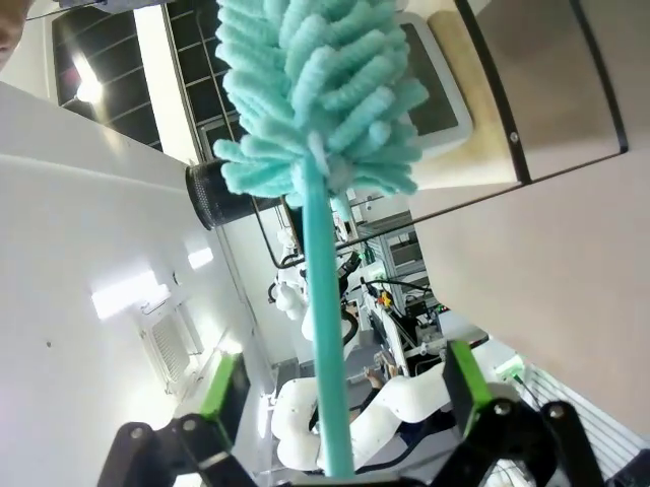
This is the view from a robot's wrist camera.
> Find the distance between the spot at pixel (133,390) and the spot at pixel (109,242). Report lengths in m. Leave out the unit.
1.137
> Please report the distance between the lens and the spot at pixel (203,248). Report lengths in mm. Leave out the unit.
4885
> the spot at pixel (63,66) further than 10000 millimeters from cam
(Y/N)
N.
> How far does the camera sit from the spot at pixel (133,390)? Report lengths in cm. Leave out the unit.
215.2
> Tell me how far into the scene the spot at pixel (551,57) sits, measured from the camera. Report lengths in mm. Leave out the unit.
323
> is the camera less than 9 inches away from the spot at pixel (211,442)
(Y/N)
Y.
